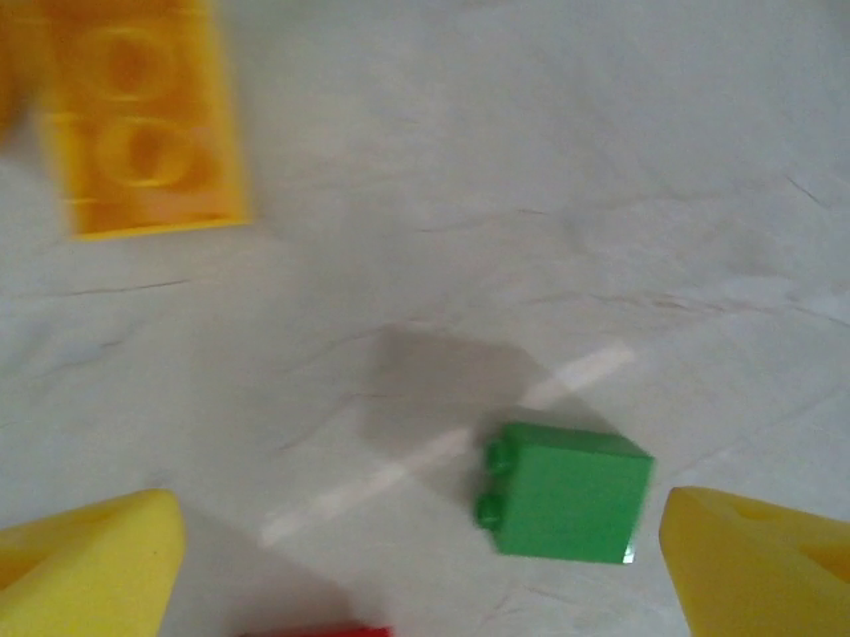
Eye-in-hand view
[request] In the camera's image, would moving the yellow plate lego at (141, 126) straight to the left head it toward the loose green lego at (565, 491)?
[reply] no
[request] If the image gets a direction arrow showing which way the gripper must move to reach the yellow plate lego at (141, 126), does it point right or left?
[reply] left
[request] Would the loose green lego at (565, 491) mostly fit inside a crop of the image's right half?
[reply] yes
